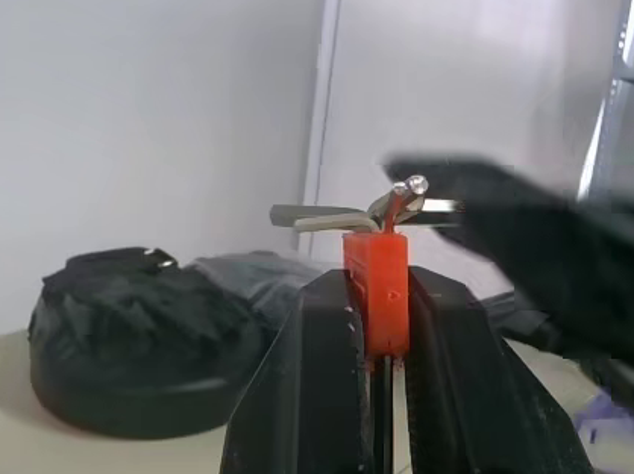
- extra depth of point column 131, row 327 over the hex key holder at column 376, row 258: 373 mm
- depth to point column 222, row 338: 492 mm
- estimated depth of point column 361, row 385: 67 mm
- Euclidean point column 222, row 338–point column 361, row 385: 437 mm
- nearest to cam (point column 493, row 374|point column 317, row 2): Point column 493, row 374
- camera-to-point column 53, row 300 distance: 506 mm
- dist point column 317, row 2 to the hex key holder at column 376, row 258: 1015 mm
